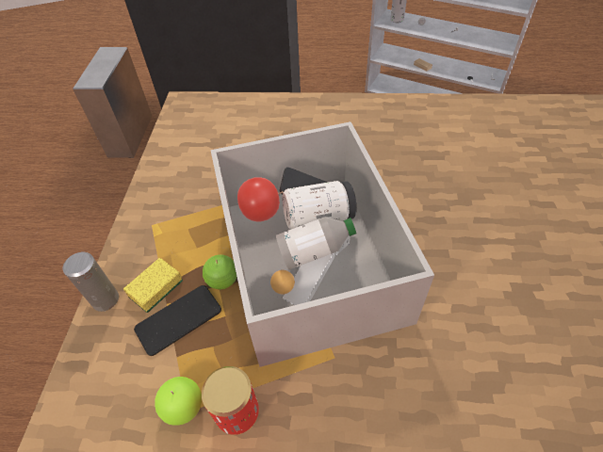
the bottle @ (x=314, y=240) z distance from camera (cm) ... 74.9
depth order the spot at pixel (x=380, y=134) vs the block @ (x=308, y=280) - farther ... spot at pixel (x=380, y=134)
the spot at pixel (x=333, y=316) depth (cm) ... 71.2
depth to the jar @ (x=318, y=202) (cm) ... 79.8
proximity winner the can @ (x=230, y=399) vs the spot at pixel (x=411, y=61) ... can @ (x=230, y=399)
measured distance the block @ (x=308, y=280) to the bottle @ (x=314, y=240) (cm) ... 8.6
